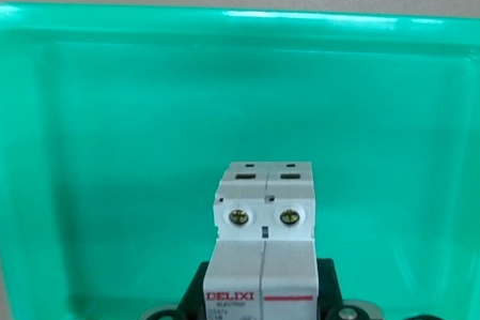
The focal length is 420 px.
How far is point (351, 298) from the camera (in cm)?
31.1
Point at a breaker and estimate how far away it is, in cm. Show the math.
Position in the image: (261, 285)
Opposite edges: (206, 273), (316, 273)
Span in the image = 316 - 206 = 110 px
True span ≈ 3.5 cm
Distance from the camera = focal length · true span / span in the image = 420 · 3.5 / 110 = 13.4 cm
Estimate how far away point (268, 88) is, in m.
0.263
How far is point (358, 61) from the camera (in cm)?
25.8
